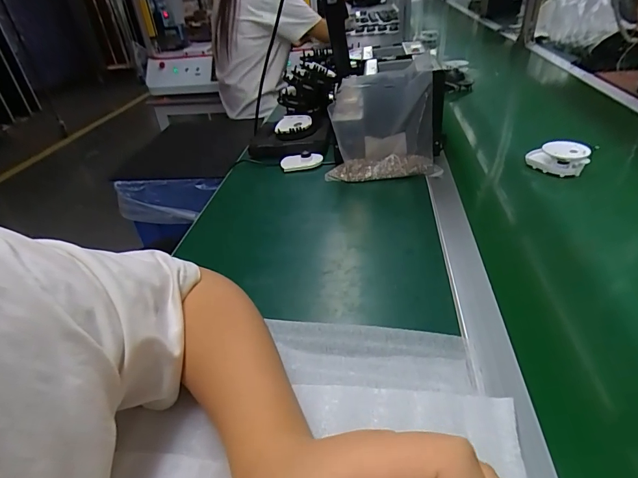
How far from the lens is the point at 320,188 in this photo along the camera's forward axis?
629 mm

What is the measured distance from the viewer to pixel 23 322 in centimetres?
20.3

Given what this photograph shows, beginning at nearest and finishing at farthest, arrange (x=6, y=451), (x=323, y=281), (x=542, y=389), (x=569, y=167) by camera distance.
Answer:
(x=6, y=451) < (x=323, y=281) < (x=569, y=167) < (x=542, y=389)

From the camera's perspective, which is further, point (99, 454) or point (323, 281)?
point (323, 281)

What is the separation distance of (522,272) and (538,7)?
3.398ft

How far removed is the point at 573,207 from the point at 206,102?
5.552ft

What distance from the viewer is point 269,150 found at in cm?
74.9

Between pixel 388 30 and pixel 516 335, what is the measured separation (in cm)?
153.9

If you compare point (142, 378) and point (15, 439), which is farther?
point (142, 378)

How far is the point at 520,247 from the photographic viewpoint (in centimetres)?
166.8

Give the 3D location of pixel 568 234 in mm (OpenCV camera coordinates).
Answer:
(912, -15, 1398)

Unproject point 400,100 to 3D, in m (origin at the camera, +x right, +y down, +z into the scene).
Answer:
(0.124, -0.211, 0.582)

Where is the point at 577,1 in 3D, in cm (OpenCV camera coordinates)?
(87.3, -80.3, 129.2)

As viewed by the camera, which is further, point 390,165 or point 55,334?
point 390,165

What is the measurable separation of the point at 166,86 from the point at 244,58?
0.829 m

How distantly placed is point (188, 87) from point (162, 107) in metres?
0.231

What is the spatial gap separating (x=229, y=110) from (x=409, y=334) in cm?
141.1

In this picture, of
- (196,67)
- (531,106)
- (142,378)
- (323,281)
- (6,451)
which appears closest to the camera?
(6,451)

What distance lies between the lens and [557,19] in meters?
1.356

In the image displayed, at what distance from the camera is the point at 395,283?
42.1 centimetres

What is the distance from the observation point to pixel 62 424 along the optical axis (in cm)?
20.1

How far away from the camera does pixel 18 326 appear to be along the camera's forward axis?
0.201 meters

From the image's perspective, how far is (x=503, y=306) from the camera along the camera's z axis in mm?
1845
